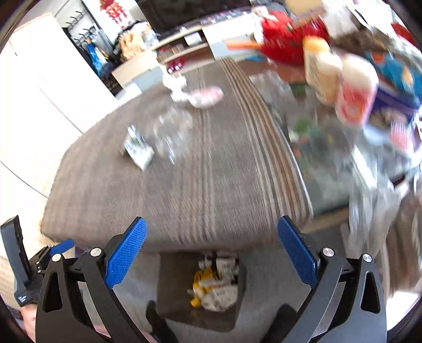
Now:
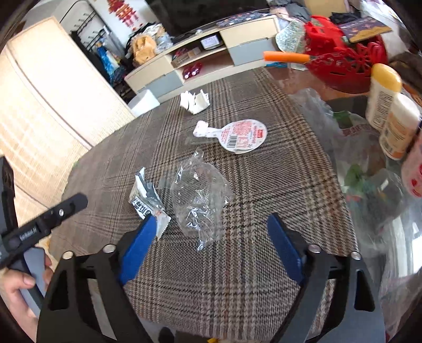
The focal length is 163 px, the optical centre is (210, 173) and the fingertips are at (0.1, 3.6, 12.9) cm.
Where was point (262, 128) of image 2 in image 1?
[220, 92]
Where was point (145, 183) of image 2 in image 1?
[135, 132]
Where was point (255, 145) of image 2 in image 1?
[214, 103]
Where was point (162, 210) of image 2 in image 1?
[147, 147]
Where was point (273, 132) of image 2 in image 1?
[229, 94]
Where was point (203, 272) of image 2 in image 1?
[173, 179]
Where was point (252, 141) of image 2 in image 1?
[212, 100]
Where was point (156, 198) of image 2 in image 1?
[142, 141]
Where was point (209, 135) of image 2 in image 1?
[183, 99]
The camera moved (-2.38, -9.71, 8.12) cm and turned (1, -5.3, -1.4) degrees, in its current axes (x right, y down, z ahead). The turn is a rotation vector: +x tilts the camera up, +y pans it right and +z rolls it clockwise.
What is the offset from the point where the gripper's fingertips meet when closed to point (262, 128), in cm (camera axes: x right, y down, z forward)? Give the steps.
Match in image 1: (220, 92)
Lens distortion: too large to triangulate
Estimated depth ≈ 21.6 cm
Right of the camera ≈ 7.4 cm
Down from the camera ≈ -6.4 cm
Offset = (right, down, depth) − fingertips = (7.4, -6.4, 21.6) − (0.1, 3.6, 12.9) = (7.3, -10.0, 8.7) cm
Between the fingers? no
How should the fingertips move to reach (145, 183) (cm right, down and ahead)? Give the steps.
Match in image 1: (135, 132)
Lens distortion: too large to triangulate
Estimated depth ≈ 23.0 cm
Right of the camera ≈ -9.8 cm
Down from the camera ≈ 1.4 cm
Offset = (right, down, depth) − fingertips = (-9.8, 1.4, 23.0) − (0.1, 3.6, 12.9) = (-9.9, -2.2, 10.1) cm
Between the fingers? no
